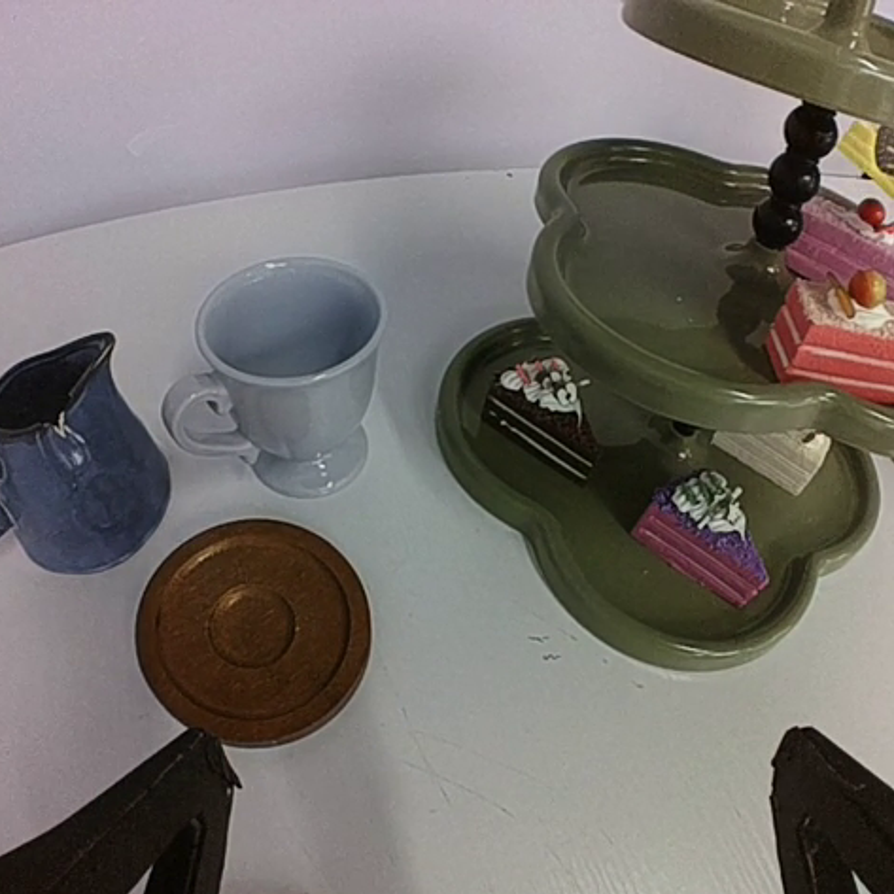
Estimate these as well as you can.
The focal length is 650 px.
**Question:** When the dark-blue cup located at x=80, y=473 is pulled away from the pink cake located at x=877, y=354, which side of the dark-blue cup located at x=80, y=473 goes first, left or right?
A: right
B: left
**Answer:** B

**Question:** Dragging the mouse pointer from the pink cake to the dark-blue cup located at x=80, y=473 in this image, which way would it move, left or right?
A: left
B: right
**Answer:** A

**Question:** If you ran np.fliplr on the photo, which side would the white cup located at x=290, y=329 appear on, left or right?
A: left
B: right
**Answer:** B

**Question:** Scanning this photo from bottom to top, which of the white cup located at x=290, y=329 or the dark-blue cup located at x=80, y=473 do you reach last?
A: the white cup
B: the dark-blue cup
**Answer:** A

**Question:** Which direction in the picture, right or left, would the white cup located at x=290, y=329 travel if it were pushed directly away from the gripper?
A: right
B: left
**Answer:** B

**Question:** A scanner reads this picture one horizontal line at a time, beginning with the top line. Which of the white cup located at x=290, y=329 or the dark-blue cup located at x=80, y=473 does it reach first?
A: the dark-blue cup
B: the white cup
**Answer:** B

